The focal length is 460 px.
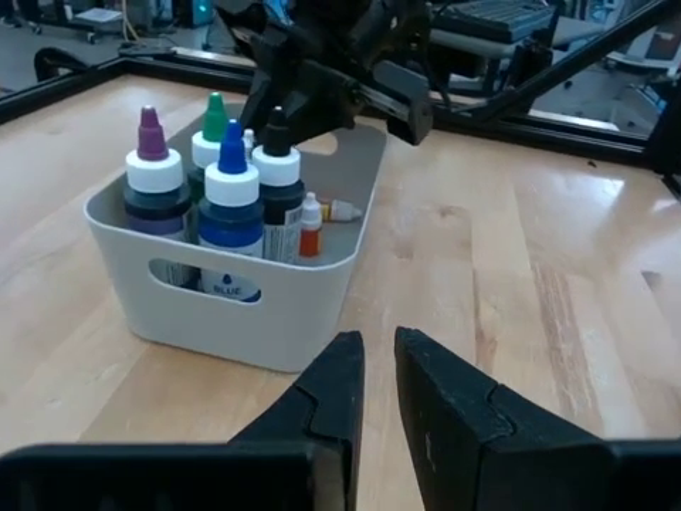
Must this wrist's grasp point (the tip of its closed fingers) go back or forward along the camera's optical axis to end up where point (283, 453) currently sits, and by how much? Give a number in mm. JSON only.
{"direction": "back", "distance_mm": 75}

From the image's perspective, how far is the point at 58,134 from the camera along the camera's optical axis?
477 millimetres

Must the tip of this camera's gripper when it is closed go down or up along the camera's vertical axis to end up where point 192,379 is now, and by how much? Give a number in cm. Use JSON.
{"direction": "down", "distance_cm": 4.8}

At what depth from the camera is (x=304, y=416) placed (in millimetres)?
64

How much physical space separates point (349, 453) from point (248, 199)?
0.191 meters

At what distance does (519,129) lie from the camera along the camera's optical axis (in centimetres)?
60.2

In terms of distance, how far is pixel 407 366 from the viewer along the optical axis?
0.091m

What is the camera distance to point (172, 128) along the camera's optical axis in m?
0.521

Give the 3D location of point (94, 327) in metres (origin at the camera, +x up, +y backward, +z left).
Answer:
(-0.043, -0.270, 0.147)

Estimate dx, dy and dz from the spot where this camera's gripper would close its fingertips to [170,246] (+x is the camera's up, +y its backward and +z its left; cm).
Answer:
(2.5, -10.7, 8.9)

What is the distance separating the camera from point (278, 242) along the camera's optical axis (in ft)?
0.901

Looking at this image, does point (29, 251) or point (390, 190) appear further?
point (390, 190)

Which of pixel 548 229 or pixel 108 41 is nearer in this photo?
pixel 548 229

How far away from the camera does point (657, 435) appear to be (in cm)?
25.7

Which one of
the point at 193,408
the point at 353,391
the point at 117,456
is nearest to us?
the point at 117,456

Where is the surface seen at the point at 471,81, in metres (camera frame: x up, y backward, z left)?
(0.315, -0.837, -0.237)

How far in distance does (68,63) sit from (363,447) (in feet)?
2.045

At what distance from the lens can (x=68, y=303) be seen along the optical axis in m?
0.284

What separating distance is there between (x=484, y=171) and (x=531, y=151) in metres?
0.114

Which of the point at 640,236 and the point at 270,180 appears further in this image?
the point at 640,236

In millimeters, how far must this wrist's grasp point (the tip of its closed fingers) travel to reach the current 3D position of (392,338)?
187

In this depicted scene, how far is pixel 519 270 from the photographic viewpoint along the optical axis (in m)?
0.371

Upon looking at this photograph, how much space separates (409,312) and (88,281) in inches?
8.51

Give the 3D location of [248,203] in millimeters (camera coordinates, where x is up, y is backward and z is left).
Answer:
(27, -239, 48)

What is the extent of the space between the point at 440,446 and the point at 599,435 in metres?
0.228

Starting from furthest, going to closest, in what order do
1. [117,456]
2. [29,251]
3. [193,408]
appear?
1. [29,251]
2. [193,408]
3. [117,456]
